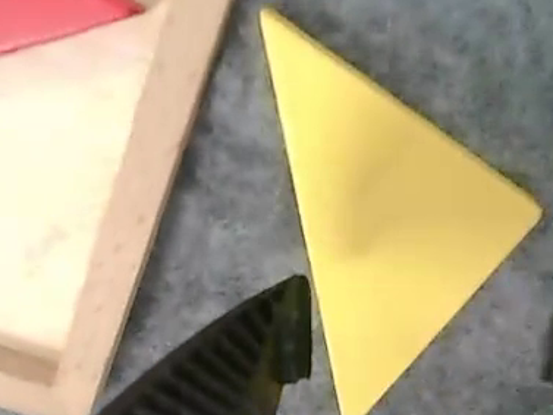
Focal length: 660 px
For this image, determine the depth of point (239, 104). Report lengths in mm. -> The camera is 138 mm from point (239, 104).
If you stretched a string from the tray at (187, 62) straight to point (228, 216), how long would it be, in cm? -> 3.7 cm or so.
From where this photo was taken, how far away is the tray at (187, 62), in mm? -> About 128 mm.
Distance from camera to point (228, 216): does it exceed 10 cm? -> Yes
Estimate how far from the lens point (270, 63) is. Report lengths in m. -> Its depth is about 0.129 m.
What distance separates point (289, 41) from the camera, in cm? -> It's roughly 12.7 cm from the lens.
